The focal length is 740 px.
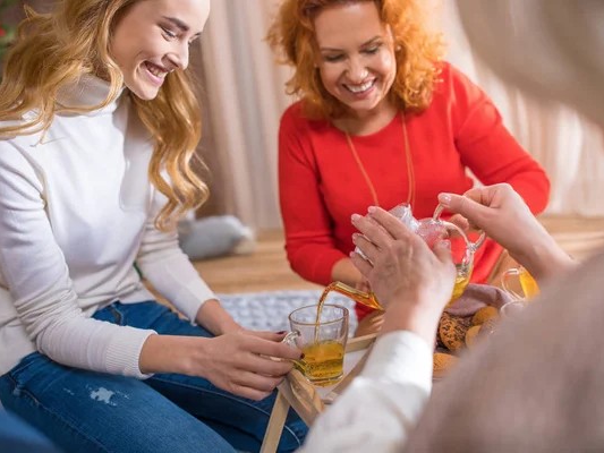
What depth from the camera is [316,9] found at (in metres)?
1.72

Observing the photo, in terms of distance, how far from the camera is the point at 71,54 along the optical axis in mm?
1386

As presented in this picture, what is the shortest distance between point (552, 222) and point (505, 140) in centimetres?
169

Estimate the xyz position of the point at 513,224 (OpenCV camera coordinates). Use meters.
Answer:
(0.33, 0.00, 1.15)

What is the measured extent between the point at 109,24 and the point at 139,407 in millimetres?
729

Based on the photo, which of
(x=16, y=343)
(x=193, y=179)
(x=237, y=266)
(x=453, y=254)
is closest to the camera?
(x=453, y=254)

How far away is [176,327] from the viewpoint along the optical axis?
5.36 feet

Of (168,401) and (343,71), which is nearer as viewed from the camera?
(168,401)

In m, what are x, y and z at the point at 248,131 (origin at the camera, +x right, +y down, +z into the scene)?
(-0.27, -0.48, 3.75)

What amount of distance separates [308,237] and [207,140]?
1906 mm

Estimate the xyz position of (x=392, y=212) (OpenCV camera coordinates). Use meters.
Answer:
(0.15, -0.02, 1.25)

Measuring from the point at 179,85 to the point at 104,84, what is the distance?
20cm

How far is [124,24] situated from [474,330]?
883 millimetres

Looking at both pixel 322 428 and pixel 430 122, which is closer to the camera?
pixel 322 428

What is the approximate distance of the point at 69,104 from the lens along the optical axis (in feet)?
4.92

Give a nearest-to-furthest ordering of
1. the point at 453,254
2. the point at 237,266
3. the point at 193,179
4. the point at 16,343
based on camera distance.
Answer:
1. the point at 453,254
2. the point at 16,343
3. the point at 193,179
4. the point at 237,266

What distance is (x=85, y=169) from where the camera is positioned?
1.51 m

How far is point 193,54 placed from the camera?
358cm

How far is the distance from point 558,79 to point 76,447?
3.35ft

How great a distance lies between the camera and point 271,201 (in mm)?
3828

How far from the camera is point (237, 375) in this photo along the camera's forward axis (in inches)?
45.8

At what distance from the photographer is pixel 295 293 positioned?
2.75 m

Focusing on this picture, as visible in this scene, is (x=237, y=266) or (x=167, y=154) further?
(x=237, y=266)
